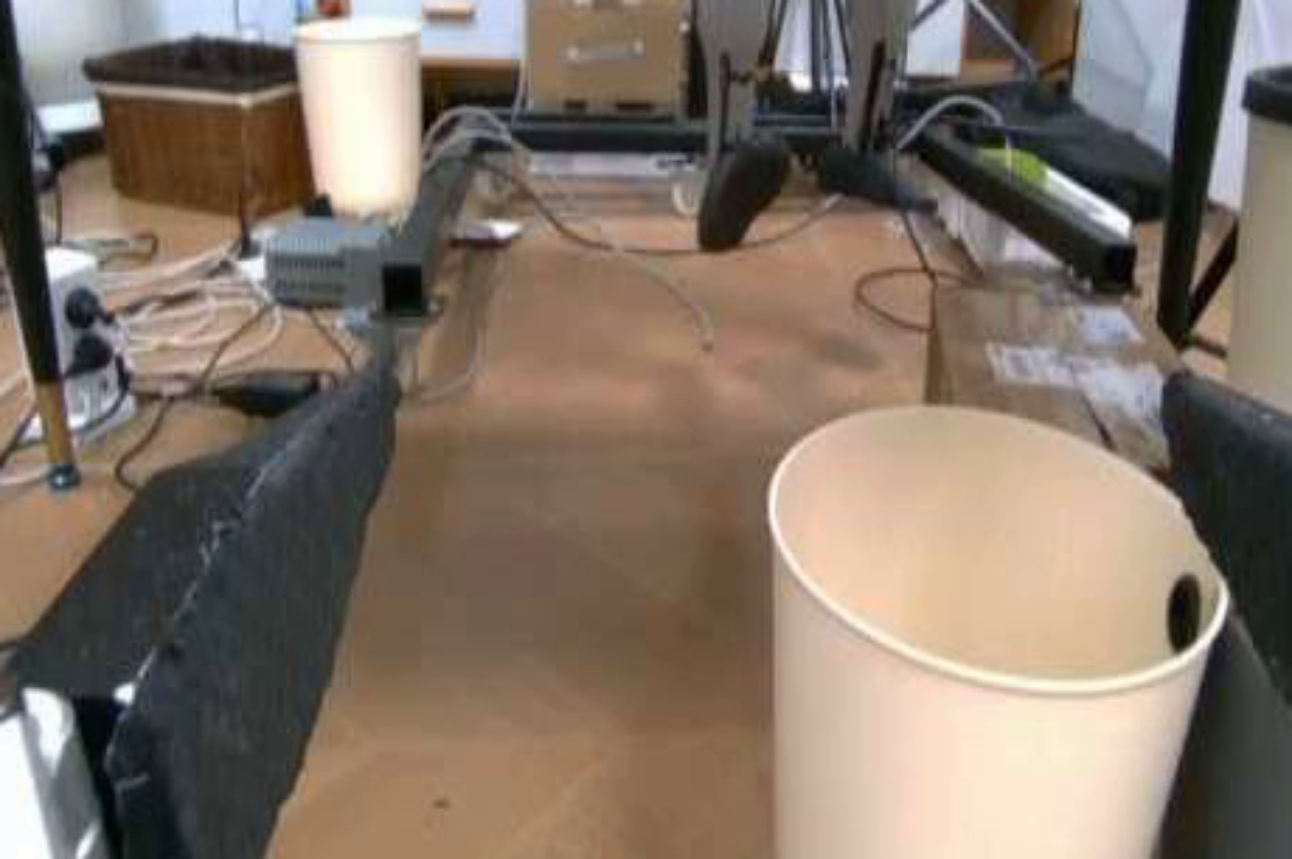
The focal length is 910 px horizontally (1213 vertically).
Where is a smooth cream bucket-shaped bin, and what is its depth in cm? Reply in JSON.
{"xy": [984, 683], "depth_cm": 37.7}
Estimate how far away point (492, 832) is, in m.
0.663
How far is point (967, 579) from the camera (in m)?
0.579
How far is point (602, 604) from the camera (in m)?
0.880
